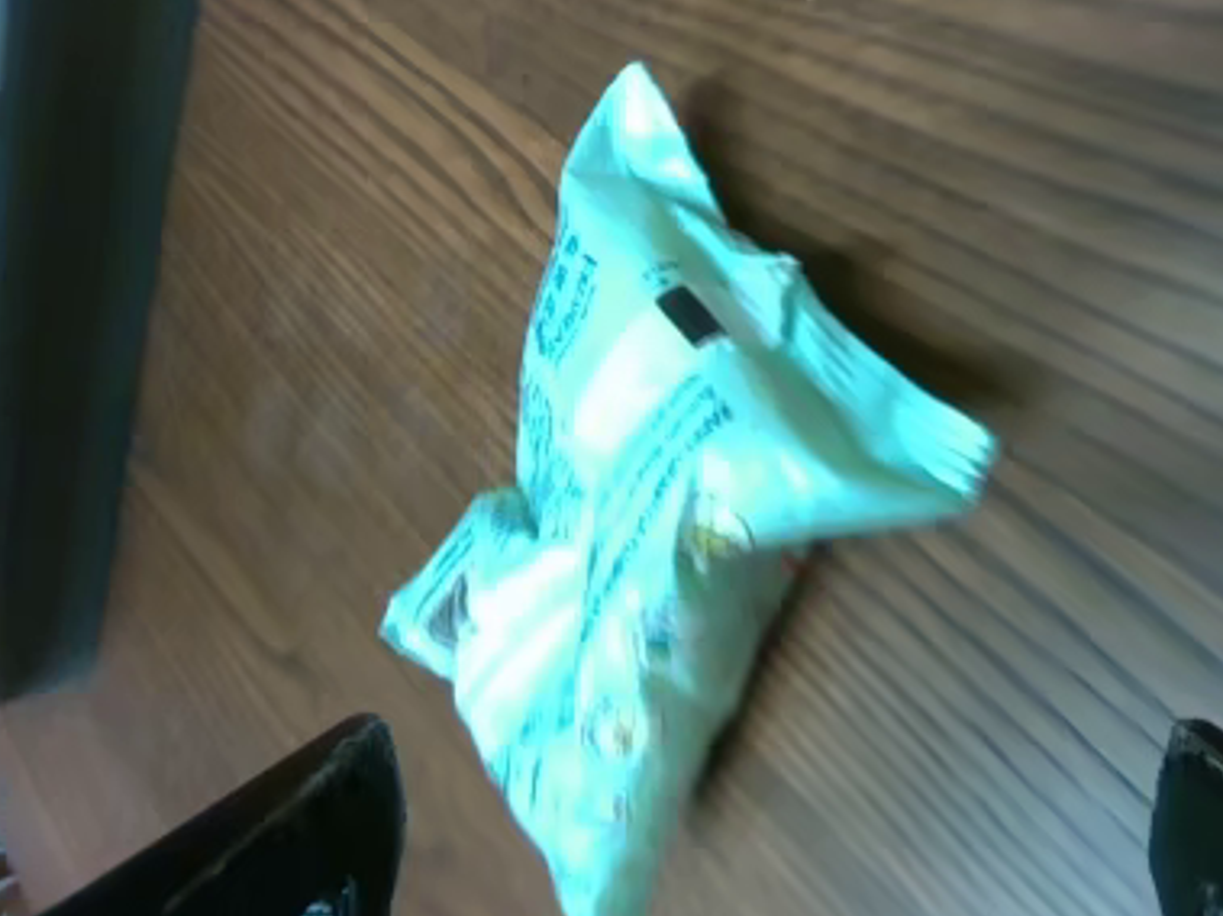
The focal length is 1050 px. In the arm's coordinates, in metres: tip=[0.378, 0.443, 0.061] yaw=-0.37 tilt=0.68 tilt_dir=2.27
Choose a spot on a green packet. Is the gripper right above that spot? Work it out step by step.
Green packet: pixel (727, 440)
Where the gripper would land: (1045, 589)
Offset right in the image ≈ -0.026 m
Offset up in the image ≈ 0.024 m
Image right, in the arm's axes = (cos(yaw), sin(yaw)) = (cos(-0.37), sin(-0.37)) = (0.932, -0.362)
Image up, in the arm's axes = (-sin(yaw), cos(yaw)) = (0.362, 0.932)
Move = offset right × image right + offset up × image up = -0.026 × (0.932, -0.362) + 0.024 × (0.362, 0.932) = (-0.016, 0.032) m
Goal = tip + move = (0.378, 0.443) + (-0.016, 0.032) = (0.362, 0.475) m
Length of the move = √((-0.016)² + 0.032²) = 0.036 m
Lined up (within 0.02 m)? 0.036 ≥ 0.02, so no
